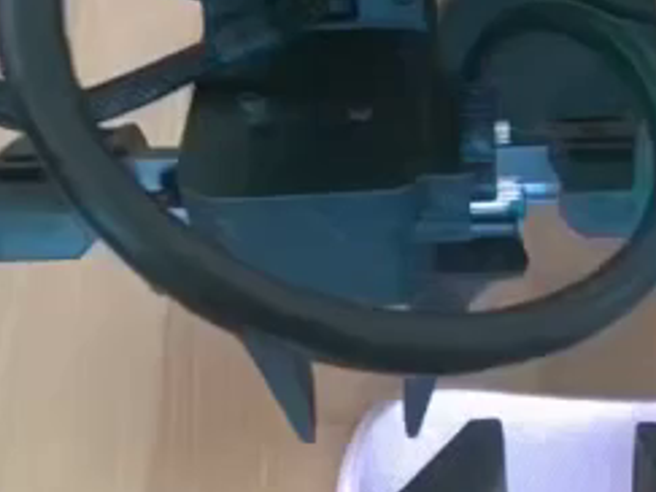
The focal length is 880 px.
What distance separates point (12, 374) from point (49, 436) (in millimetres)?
27

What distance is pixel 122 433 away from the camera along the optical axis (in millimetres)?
318

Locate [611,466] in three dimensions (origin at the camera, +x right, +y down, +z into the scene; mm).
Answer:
(108, 84, 317)

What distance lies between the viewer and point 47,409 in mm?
321

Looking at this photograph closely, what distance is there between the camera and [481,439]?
0.316 ft

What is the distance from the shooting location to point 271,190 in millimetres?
173

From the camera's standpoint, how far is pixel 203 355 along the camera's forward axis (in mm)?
334

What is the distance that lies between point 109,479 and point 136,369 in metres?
0.04

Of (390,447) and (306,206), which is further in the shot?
(390,447)

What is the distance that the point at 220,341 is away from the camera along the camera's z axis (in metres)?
0.34

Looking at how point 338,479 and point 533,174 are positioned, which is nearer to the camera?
point 533,174

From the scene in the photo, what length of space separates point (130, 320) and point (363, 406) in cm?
9.0

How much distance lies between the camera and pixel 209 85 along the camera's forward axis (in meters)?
0.19

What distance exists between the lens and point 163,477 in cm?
31.2

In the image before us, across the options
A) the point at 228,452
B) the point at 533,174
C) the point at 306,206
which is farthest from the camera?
the point at 228,452

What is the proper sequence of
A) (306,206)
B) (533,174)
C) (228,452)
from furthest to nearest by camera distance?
(228,452) → (533,174) → (306,206)

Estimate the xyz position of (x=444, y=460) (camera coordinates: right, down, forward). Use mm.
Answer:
(12, 22, 89)

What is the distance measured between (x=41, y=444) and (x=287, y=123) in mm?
184

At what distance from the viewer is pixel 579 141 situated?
8.88 inches

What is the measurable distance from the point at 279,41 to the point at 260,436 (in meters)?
0.17

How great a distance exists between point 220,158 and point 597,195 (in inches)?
3.89

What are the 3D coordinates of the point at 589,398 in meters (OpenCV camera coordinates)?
(0.103, 0.060, 0.332)

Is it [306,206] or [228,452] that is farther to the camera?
[228,452]
